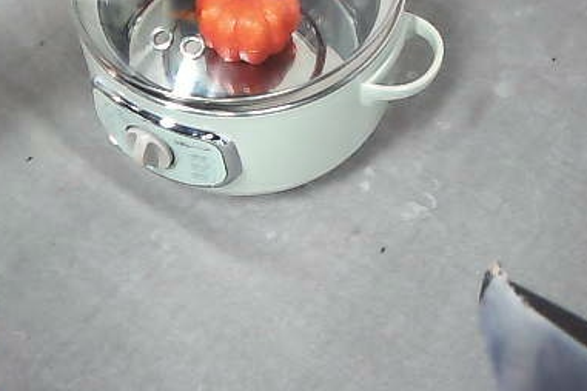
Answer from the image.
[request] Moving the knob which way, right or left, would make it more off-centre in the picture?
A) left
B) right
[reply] A
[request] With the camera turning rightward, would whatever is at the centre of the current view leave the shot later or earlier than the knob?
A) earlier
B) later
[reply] B
